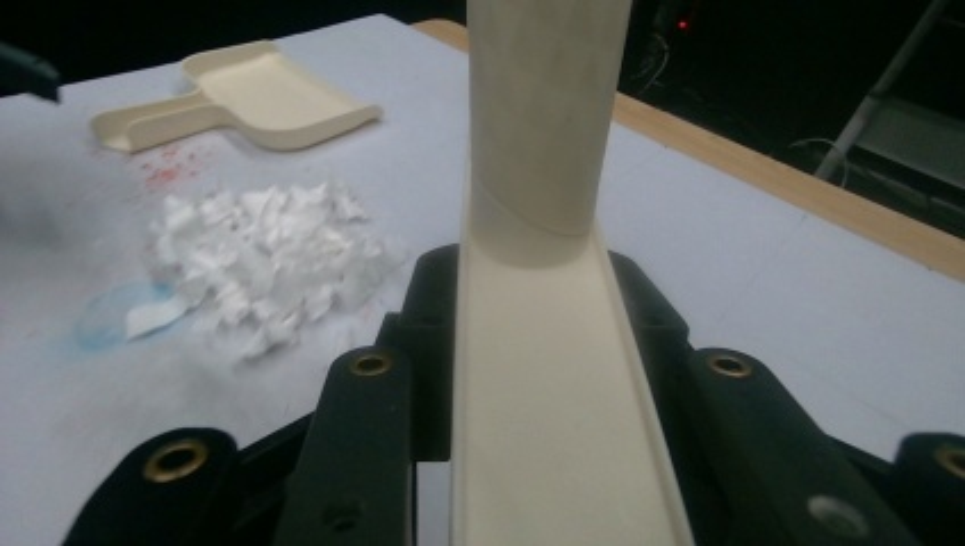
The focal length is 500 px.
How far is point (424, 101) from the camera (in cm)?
44.8
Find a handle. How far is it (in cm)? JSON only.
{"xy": [135, 128], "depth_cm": 35.0}
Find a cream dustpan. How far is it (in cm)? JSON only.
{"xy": [256, 96], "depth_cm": 42.8}
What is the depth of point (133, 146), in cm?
35.5
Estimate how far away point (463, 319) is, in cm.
8.3
